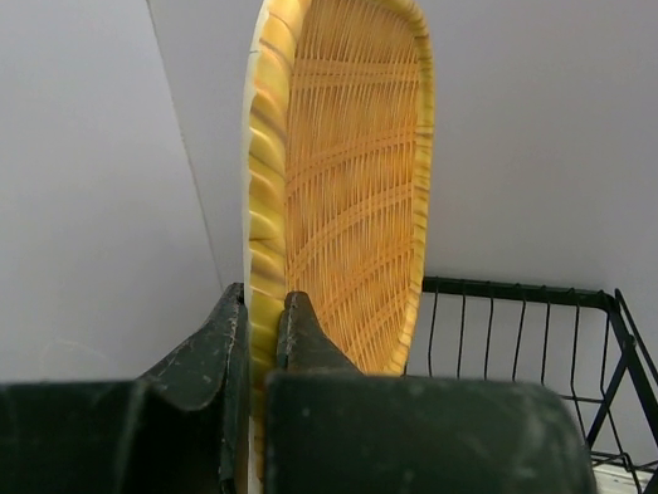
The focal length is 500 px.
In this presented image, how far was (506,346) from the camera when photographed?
495mm

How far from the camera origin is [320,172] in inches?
7.14

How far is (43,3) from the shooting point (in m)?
0.268

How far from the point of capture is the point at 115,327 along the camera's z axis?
0.358m

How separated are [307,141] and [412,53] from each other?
0.338ft

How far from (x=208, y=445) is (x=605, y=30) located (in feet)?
1.189

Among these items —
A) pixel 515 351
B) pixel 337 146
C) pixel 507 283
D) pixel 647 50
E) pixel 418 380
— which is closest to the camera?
pixel 418 380

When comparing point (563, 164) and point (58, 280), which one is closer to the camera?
point (58, 280)

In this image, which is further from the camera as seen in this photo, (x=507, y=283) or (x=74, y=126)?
(x=507, y=283)

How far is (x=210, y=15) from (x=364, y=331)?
0.260m

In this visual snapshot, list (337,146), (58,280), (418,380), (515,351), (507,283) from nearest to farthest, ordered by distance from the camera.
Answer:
1. (418,380)
2. (337,146)
3. (58,280)
4. (507,283)
5. (515,351)

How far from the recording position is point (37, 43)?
10.51 inches

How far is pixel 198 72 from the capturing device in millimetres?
383

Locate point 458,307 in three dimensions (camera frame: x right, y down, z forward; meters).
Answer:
(0.122, 0.057, 0.478)

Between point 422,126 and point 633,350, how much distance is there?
252 mm

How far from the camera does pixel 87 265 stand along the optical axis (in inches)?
12.75

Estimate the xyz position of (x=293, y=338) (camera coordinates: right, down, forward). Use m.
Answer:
(-0.007, 0.019, 0.100)

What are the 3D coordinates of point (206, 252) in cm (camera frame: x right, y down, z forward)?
(-12.2, 0.5, 48.5)

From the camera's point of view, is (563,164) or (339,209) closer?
(339,209)

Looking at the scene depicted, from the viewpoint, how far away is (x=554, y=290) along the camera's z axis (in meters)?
0.437

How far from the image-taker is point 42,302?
0.289 metres

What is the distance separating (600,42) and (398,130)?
172mm
